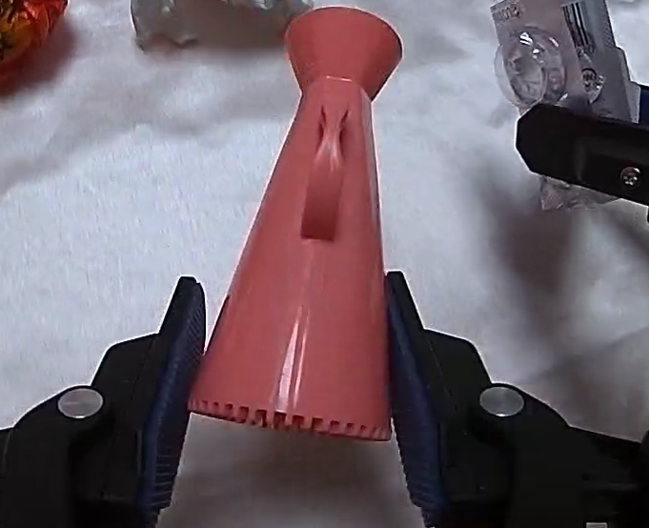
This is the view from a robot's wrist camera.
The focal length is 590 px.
Figure out whether pixel (124,111) or pixel (220,410) is nearer the camera.
Answer:
Pixel (220,410)
Any idea how far pixel (124,111) is from pixel (193,497)? A rough figure will do.
Answer:
~124 mm
Camera-wise, pixel (250,278) or pixel (197,190), which is closer?
Answer:
Pixel (250,278)
Depth estimate for pixel (529,20), please. A rough figure will do.
Answer:
~141 mm
Please report the distance between the lens and pixel (193,497). A rough figure will do.
Answer:
~149 mm
